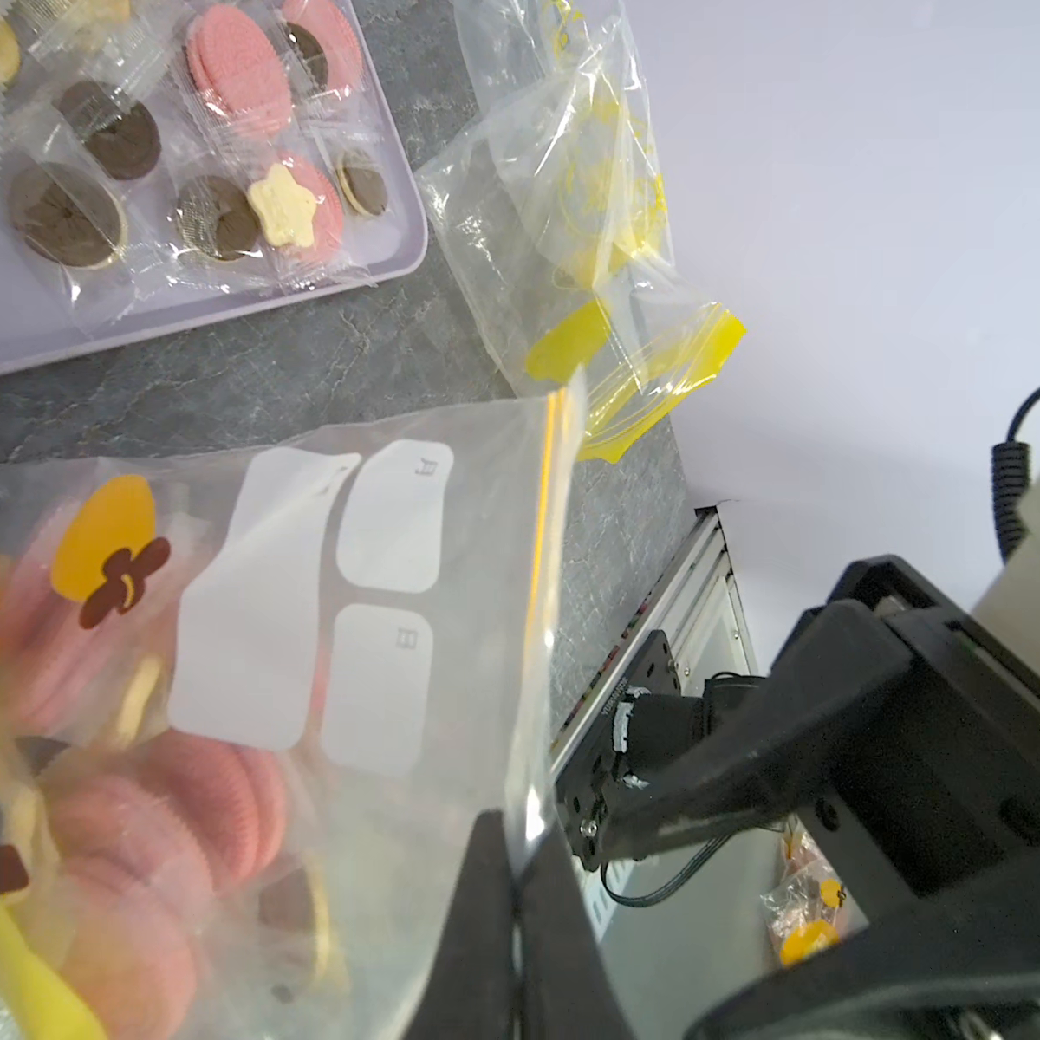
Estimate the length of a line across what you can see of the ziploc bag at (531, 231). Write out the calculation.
Real size ~ 13.2 cm
Opposite edges: (449, 263), (661, 182)
Size in the image = sqrt((661 - 449)**2 + (263 - 182)**2) = 227 px
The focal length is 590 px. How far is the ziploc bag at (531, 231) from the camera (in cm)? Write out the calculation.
Depth = focal length * real size / size in the image = 590 * 13.2 / 227 = 34.3 cm
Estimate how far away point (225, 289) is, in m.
0.241
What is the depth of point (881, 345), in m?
0.540
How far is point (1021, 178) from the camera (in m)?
0.458
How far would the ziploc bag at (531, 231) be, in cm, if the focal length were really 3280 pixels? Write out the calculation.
Depth = focal length * real size / size in the image = 3280 * 13.2 / 227 = 190.7 cm
